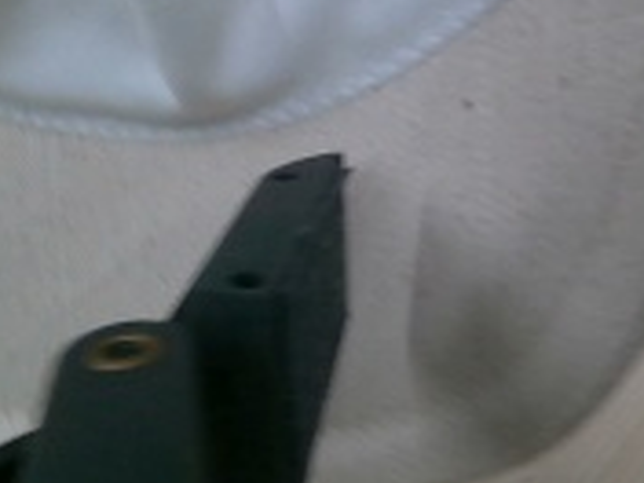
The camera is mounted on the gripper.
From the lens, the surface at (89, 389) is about 7.1cm away.
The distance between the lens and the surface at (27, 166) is 16.7cm.
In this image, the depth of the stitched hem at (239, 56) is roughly 15.8cm.
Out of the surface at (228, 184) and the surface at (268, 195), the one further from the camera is the surface at (228, 184).
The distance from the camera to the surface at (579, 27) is 9.6cm.
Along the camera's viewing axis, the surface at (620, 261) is 9.7cm out.
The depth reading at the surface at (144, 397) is 7.0cm.
